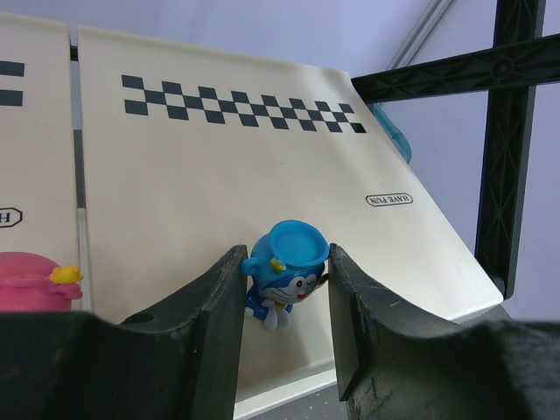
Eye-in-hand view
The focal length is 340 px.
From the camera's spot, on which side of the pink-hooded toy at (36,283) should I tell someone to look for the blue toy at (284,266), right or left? Right
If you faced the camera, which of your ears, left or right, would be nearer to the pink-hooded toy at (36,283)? Right
